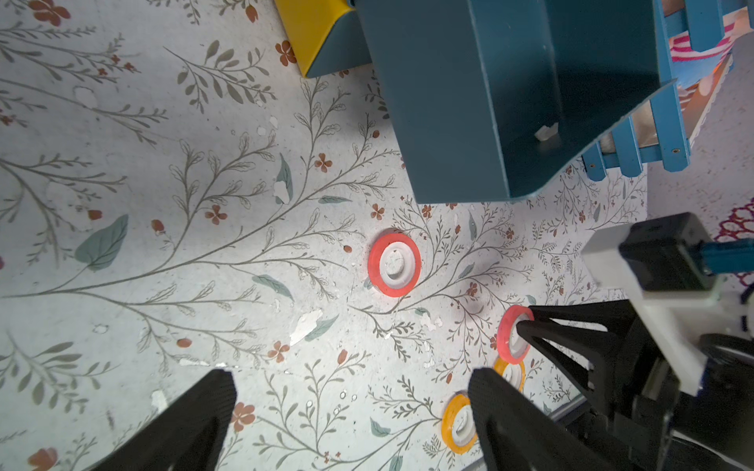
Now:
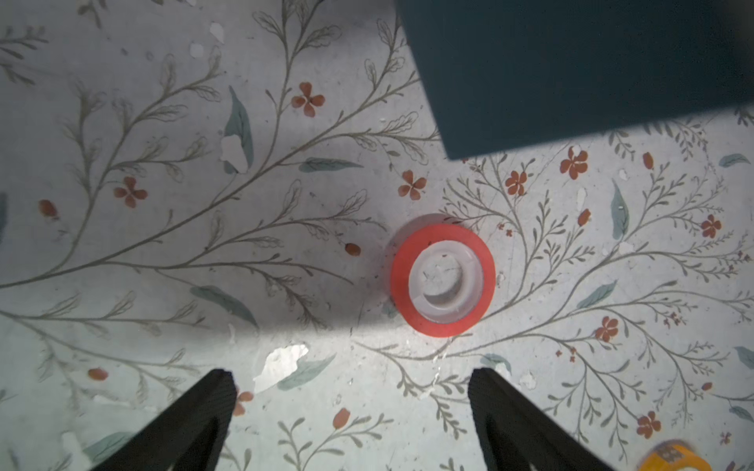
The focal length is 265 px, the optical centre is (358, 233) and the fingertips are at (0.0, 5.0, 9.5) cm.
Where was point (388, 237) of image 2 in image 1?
[366, 241]
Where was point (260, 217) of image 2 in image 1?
[296, 230]
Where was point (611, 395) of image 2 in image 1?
[477, 326]
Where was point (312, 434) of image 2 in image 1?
[325, 370]
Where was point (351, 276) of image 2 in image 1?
[347, 265]
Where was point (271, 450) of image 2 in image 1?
[300, 384]
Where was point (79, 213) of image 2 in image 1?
[180, 228]
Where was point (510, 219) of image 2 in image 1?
[425, 230]
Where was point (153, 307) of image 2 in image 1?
[227, 291]
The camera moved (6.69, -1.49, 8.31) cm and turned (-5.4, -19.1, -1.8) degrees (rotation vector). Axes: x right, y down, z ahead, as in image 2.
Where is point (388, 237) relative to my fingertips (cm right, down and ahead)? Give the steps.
Match in image 1: (366, 241)
Lens distortion: small
With the camera's turn undone = (366, 241) rotated by (5.4, 19.1, 1.8) degrees = (459, 217)
Shift in x = 459 - 388 = 71 px
Pixels from centre = 459 - 358 = 101 px
Depth = (focal length · move right - pixels from centre · move ahead) / shift = (265 · 6.69 - 101 · 8.31) / 71 = (1772.85 - 839.31) / 71 = 933.54 / 71 = 13.1 cm
Right of the camera = (x - centre x) · depth / focal length = (388 - 358) · 13.1 / 265 = 1.5 cm
Down from the camera = (y - centre y) · depth / focal length = (237 - 233) · 13.1 / 265 = 0.2 cm
Offset = (right, down, depth) - fingertips = (1.5, 0.2, 13.1) - (0.0, 5.0, 9.5) = (1.5, -4.8, 3.6) cm
Is that point where the fingertips would close? no
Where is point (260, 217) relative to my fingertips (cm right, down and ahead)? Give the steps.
Match in image 1: (296, 230)
Lens distortion: small
With the camera's turn undone = (296, 230) rotated by (5.4, 19.1, 1.8) degrees = (386, 204)
Shift in x = 386 - 260 = 126 px
Pixels from centre = 386 - 358 = 28 px
Depth = (focal length · move right - pixels from centre · move ahead) / shift = (265 · 6.69 - 28 · 8.31) / 126 = (1772.85 - 232.68) / 126 = 1540.17 / 126 = 12.2 cm
Right of the camera = (x - centre x) · depth / focal length = (260 - 358) · 12.2 / 265 = -4.5 cm
Down from the camera = (y - centre y) · depth / focal length = (217 - 233) · 12.2 / 265 = -0.7 cm
Offset = (right, down, depth) - fingertips = (-4.5, -0.7, 12.2) - (0.0, 5.0, 9.5) = (-4.5, -5.7, 2.7) cm
Is that point where the fingertips would close? no
